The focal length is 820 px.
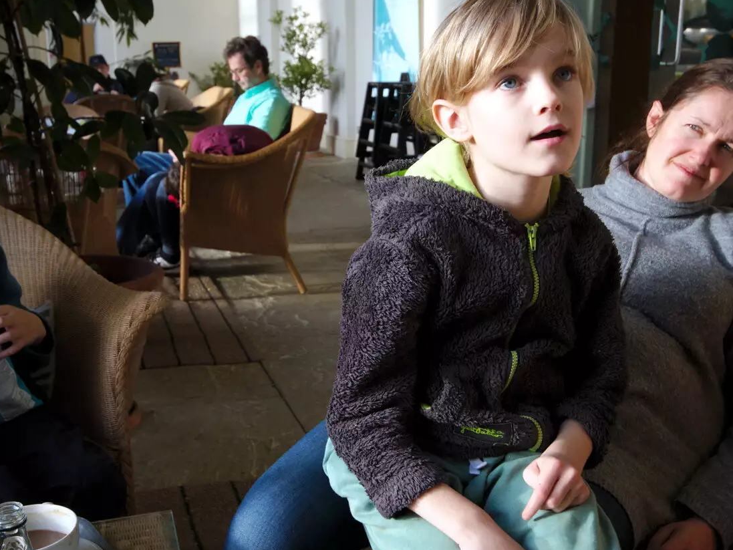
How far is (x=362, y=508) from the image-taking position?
1004 millimetres

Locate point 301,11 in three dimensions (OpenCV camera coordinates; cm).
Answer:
(-81, -324, 1000)

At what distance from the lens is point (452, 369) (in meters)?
1.01

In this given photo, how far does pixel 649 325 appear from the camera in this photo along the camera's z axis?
4.28 ft

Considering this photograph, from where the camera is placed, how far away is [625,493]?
1.13m

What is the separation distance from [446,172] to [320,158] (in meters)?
8.07

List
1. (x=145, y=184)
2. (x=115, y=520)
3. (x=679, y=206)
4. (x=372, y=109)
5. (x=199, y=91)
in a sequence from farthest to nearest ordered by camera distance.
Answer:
(x=199, y=91)
(x=372, y=109)
(x=145, y=184)
(x=679, y=206)
(x=115, y=520)

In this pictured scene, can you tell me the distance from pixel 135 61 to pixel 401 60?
486 cm

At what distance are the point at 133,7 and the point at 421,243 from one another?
148 centimetres

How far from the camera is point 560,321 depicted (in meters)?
1.05

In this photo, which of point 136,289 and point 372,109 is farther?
point 372,109

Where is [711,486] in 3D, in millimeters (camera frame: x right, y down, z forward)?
(499, 307, 1193)

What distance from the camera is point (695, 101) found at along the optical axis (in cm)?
135

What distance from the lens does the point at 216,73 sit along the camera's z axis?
1208 cm

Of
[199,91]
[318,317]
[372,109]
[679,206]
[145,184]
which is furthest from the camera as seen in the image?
[199,91]

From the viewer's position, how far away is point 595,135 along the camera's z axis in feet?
13.8

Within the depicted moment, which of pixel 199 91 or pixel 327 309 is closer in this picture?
pixel 327 309

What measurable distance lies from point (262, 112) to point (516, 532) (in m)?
3.54

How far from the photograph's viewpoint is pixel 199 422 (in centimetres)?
247

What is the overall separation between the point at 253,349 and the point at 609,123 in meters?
2.18

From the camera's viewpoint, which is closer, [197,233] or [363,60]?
[197,233]

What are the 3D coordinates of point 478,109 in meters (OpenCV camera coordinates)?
(0.13, -0.20, 0.99)

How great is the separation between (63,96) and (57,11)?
1.15 feet
